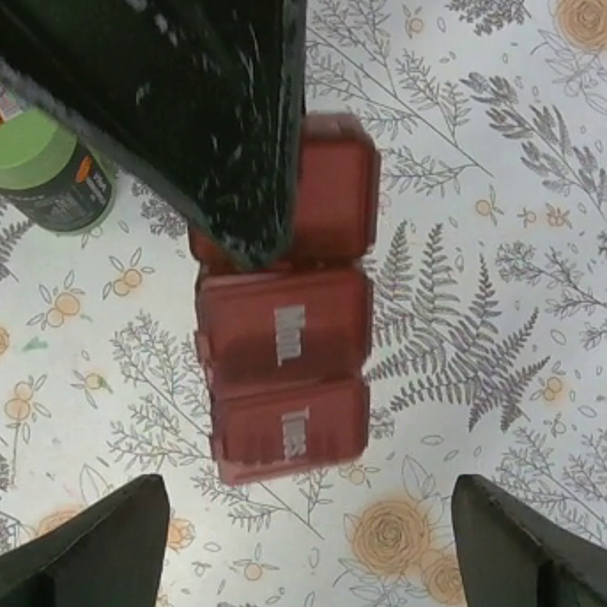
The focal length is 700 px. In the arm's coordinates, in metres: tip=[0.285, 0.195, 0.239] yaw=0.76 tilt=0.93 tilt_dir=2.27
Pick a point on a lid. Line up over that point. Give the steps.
Lid: at (268, 436)
Where the gripper would land: (297, 486)
Offset right in the image ≈ -0.007 m
Offset up in the image ≈ 0.013 m
Image right, in the arm's axes = (cos(yaw), sin(yaw)) = (cos(0.76), sin(0.76)) = (0.725, 0.689)
Image up, in the arm's axes = (-sin(yaw), cos(yaw)) = (-0.689, 0.725)
Move = offset right × image right + offset up × image up = -0.007 × (0.725, 0.689) + 0.013 × (-0.689, 0.725) = (-0.014, 0.005) m
Target = tip + move = (0.285, 0.195) + (-0.014, 0.005) = (0.271, 0.200) m
Length of the move = √((-0.014)² + 0.005²) = 0.015 m
Lined up already (within 0.02 m)? 0.015 < 0.02, so yes
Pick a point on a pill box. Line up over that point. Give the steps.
Pill box: at (338, 161)
Where the gripper would land: (297, 486)
Offset right in the image ≈ 0.006 m
Offset up in the image ≈ 0.066 m
Image right, in the arm's axes = (cos(yaw), sin(yaw)) = (cos(0.76), sin(0.76)) = (0.725, 0.689)
Image up, in the arm's axes = (-sin(yaw), cos(yaw)) = (-0.689, 0.725)
Move = offset right × image right + offset up × image up = 0.006 × (0.725, 0.689) + 0.066 × (-0.689, 0.725) = (-0.041, 0.052) m
Target = tip + move = (0.285, 0.195) + (-0.041, 0.052) = (0.244, 0.247) m
Length of the move = √((-0.041)² + 0.052²) = 0.066 m
Lined up already (within 0.02 m)? 0.066 ≥ 0.02, so no
